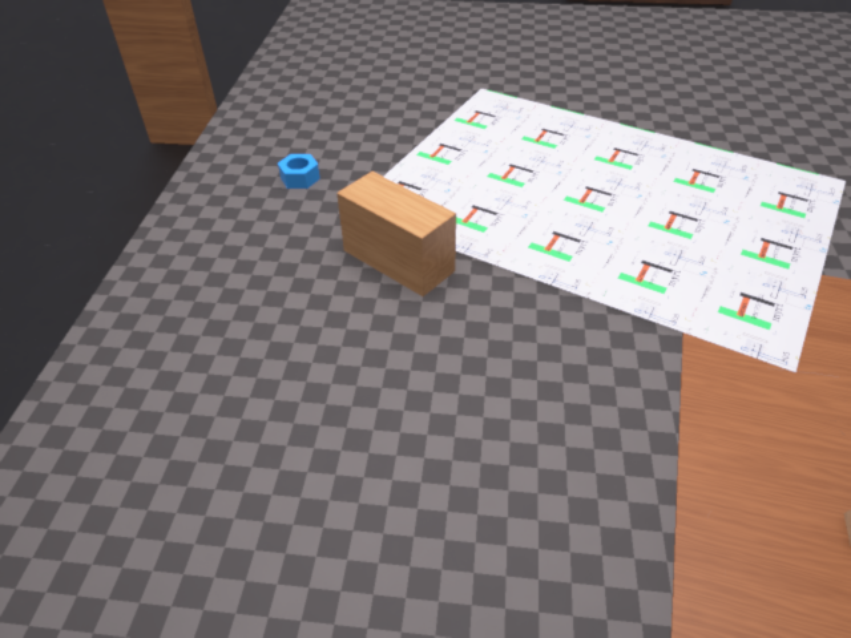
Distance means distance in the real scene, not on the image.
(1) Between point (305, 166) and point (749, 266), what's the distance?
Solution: 0.315m
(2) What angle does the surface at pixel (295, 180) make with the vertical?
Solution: 2 degrees
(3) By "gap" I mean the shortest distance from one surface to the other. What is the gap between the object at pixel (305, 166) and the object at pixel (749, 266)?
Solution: 0.041m
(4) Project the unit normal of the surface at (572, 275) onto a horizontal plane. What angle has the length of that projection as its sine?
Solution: 0 degrees
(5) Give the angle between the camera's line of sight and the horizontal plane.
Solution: 45 degrees
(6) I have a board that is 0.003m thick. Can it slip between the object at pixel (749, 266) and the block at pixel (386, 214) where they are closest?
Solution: Yes
